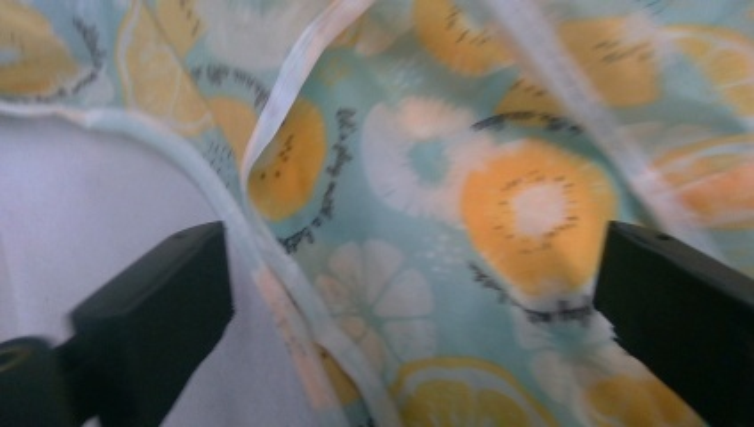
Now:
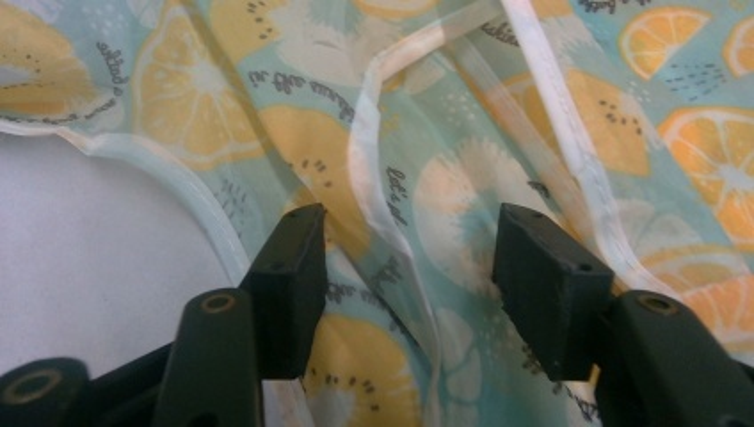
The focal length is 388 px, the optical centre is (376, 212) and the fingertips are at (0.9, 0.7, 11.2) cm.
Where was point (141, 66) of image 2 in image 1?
[123, 44]
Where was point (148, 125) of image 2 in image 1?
[140, 101]
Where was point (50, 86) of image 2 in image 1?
[35, 64]
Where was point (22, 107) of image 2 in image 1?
[13, 87]
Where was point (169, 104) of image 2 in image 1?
[156, 81]
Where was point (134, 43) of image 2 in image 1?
[109, 19]
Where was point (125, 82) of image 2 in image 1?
[104, 56]
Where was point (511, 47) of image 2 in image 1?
out of view
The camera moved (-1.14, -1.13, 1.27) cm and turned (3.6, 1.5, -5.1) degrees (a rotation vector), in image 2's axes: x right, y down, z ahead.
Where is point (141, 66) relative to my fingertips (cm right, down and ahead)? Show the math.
Match in image 1: (123, 44)
Lens distortion: small
With the camera's turn undone = (123, 44) rotated by (-3.6, -1.5, 5.1) degrees = (130, 48)
Disparity in y = 48 − 66 = -18 px
Pixels from centre = 48 − 212 = -164 px
Depth = (focal length × move down − pixels from centre × move ahead) / disparity = (388 × (-1.13) − (-164) × 1.27) / (-18) = (-438.44 − (-208.28)) / (-18) = -230.16 / (-18) = 12.8 cm
Right of the camera = (x − centre x) × depth / focal length = (141 − 376) × 12.8 / 388 = -7.8 cm
Down from the camera = (y − centre y) × depth / focal length = (66 − 212) × 12.8 / 388 = -4.8 cm
From the fingertips = (right, down, depth) − fingertips = (-7.8, -4.8, 12.8) − (0.9, 0.7, 11.2) = (-8.7, -5.5, 1.6) cm
If I closed now, would that point be between the fingertips? no
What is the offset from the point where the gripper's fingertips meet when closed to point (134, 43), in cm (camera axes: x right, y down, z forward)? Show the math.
Match in image 1: (109, 19)
Lens distortion: small, but the point shifts too little to triangulate reliably
Depth ≈ 12.3 cm
Right of the camera = (x − centre x) × depth / focal length = (134 − 376) × 12.3 / 388 = -7.7 cm
Down from the camera = (y − centre y) × depth / focal length = (43 − 212) × 12.3 / 388 = -5.4 cm
From the fingertips = (right, down, depth) − fingertips = (-7.7, -5.4, 12.3) − (0.9, 0.7, 11.2) = (-8.6, -6.1, 1.1) cm
If I closed now, would that point be between the fingertips? no
